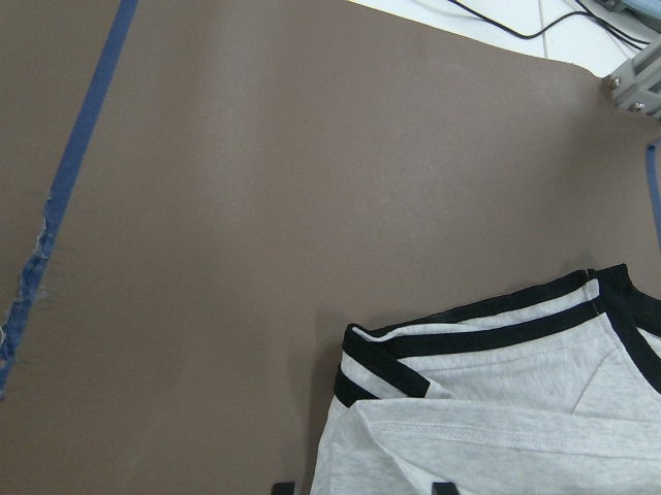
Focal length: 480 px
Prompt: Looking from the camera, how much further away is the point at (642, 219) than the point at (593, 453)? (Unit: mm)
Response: about 78 mm

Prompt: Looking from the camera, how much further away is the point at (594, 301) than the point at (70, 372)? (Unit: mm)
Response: about 92 mm

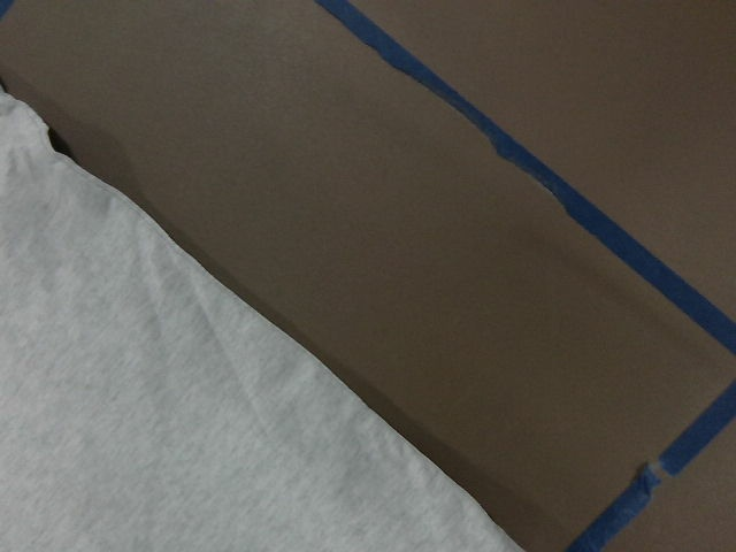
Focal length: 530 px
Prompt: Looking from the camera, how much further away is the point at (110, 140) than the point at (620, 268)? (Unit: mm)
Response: about 43 mm

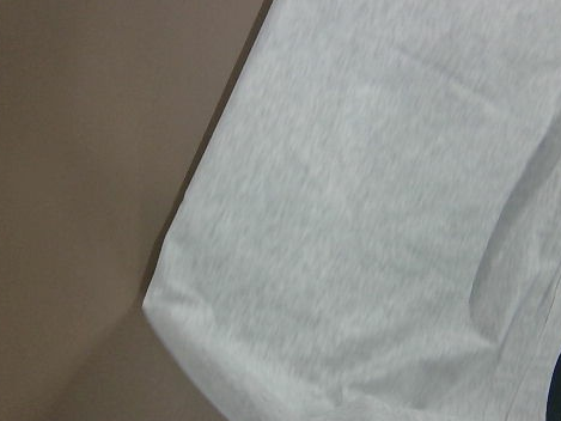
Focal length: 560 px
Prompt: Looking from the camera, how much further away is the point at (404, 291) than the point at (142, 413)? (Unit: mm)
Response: about 60 mm

